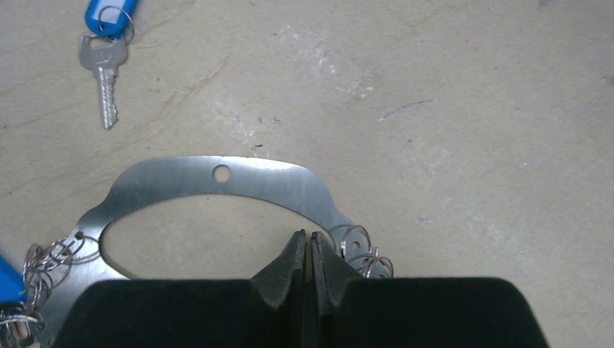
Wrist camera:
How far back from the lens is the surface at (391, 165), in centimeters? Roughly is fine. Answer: The depth of the surface at (391, 165) is 16 centimeters.
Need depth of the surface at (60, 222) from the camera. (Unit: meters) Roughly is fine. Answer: The camera sees the surface at (60, 222) at a depth of 0.15 meters.
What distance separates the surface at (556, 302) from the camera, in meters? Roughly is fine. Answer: The distance from the camera to the surface at (556, 302) is 0.15 meters.
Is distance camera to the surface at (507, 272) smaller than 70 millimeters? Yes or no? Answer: no
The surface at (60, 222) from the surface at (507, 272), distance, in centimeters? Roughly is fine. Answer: As the crow flies, the surface at (60, 222) to the surface at (507, 272) is 22 centimeters.
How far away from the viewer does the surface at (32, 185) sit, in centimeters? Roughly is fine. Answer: The surface at (32, 185) is at a depth of 16 centimeters.
